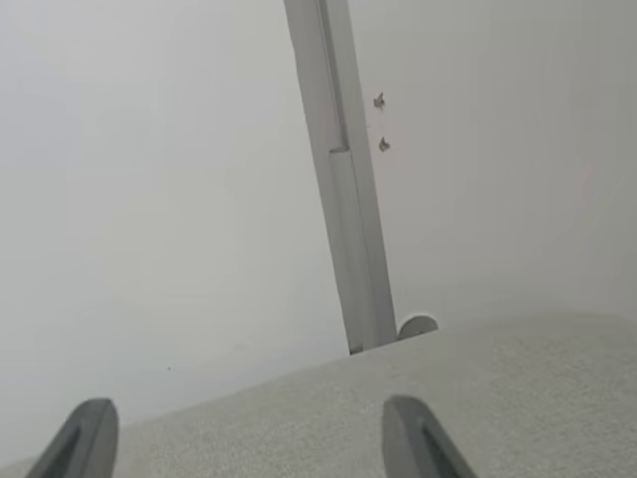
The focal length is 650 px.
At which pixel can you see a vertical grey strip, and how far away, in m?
[330,94], 0.613 m

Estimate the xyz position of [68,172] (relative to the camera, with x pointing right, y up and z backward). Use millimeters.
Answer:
(-192, 51, -490)

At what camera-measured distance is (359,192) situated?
64.6 cm

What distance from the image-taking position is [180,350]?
557mm

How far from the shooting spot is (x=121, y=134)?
498 millimetres

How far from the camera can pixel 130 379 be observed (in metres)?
0.547

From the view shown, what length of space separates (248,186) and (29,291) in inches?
7.76

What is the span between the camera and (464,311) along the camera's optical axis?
722 millimetres

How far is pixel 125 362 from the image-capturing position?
542 mm

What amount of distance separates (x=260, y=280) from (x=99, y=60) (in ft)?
0.717

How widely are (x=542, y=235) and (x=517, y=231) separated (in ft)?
0.105

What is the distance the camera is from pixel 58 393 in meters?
0.528

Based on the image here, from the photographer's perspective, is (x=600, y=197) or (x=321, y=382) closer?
(x=321, y=382)

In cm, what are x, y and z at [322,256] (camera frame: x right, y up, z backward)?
(0.2, -1.6, -58.2)

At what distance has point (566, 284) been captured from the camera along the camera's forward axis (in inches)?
29.78

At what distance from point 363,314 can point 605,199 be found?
0.950ft

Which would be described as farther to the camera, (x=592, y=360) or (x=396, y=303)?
(x=396, y=303)
